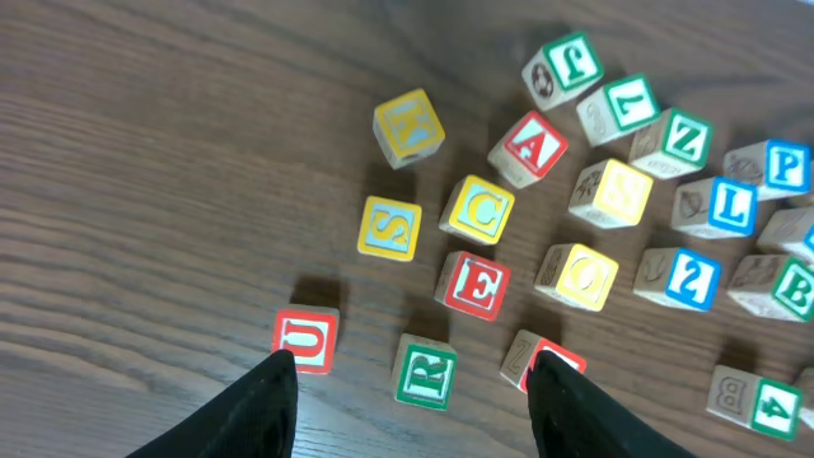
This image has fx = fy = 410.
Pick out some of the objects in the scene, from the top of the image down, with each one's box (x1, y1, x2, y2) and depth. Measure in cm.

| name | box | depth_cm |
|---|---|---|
| wooden letter block | [521, 32, 604, 111] | 23.7 |
| wooden letter block | [576, 74, 660, 146] | 23.9 |
| wooden letter block | [373, 89, 445, 169] | 22.1 |
| wooden letter block | [630, 108, 715, 179] | 24.2 |
| wooden letter block | [487, 111, 569, 188] | 23.0 |
| wooden letter block | [724, 140, 811, 201] | 24.9 |
| wooden letter block | [569, 159, 654, 229] | 23.4 |
| wooden letter block | [440, 176, 515, 246] | 22.3 |
| wooden letter block | [672, 177, 757, 239] | 24.1 |
| wooden letter block | [357, 196, 421, 262] | 21.6 |
| wooden letter block | [534, 244, 618, 312] | 22.7 |
| wooden letter block | [633, 248, 722, 312] | 23.5 |
| wooden letter block | [435, 252, 511, 322] | 22.0 |
| wooden letter block | [728, 254, 814, 322] | 24.2 |
| wooden letter block | [272, 304, 340, 375] | 20.7 |
| wooden letter block | [390, 333, 458, 411] | 21.3 |
| wooden letter block | [707, 365, 803, 441] | 23.6 |

